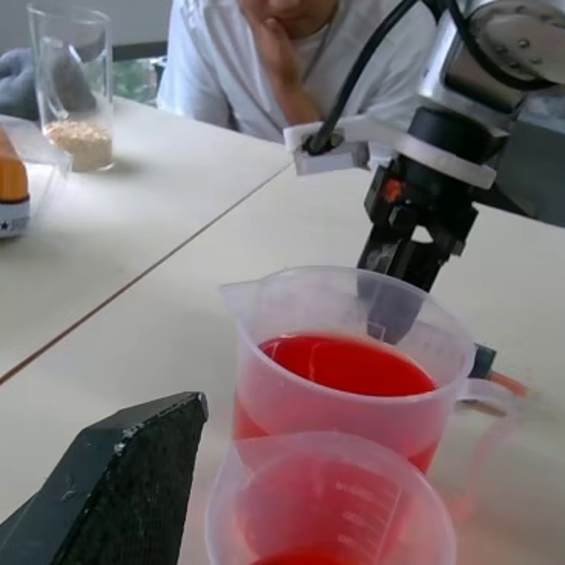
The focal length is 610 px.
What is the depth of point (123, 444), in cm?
7.1
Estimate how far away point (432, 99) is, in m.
0.297
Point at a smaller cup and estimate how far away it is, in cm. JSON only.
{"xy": [69, 36], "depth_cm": 48.4}
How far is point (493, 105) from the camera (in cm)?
29.6
